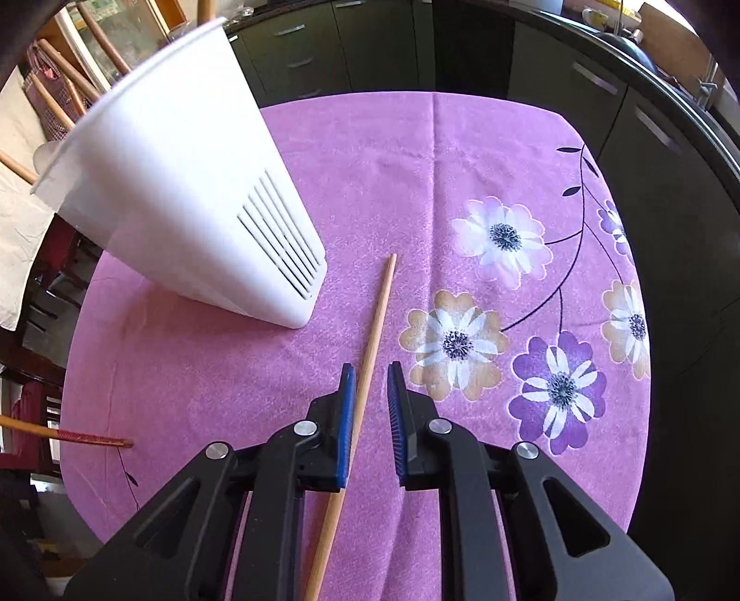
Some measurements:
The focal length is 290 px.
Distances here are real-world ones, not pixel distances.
The vector from the spot at (191, 300) to the spot at (395, 205) has a length of 17.5 cm.
The difference in camera distance, the spot at (472, 395) minus the spot at (502, 452), is 7.2 cm.
For the spot at (191, 300) versus the spot at (387, 443), closer to the camera is the spot at (387, 443).
Between the spot at (368, 521) and the spot at (395, 205), the one lying at greater depth is the spot at (395, 205).
The vector from the spot at (472, 395) to the spot at (387, 443) has a length of 5.3 cm.
The spot at (538, 103) sits 51.5 cm from the camera.
The segment joining the spot at (368, 521) and the spot at (538, 103) has a length of 89.2 cm.
